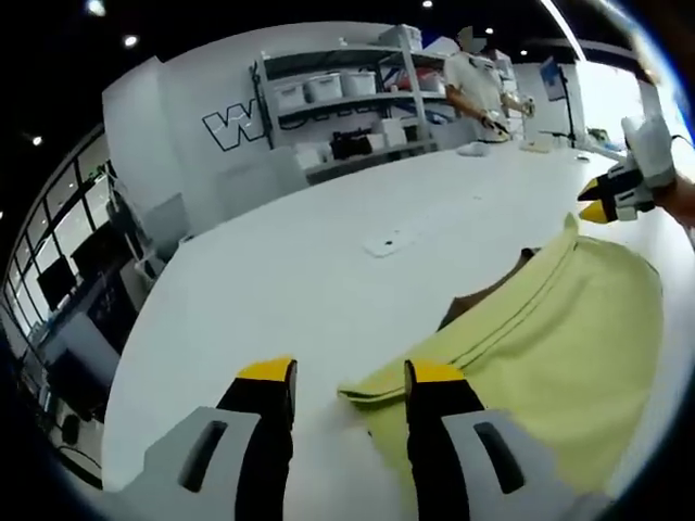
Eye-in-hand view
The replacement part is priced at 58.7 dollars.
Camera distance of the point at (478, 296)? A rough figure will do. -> 0.19 meters
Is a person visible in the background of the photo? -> Yes, one is.
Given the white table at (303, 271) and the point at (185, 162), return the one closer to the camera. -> the white table at (303, 271)
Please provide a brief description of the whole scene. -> A gripper with yellow-tipped jaws is positioned over a large white surface, close to a piece of yellow-green cloth, while another gripper is visible at the right. In the background, a person stands near shelves holding white bins, in a room with a dark ceiling and bright lights.
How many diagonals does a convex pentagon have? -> Five diagonals
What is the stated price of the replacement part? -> 58.7 dollars
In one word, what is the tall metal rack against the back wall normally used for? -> Storage
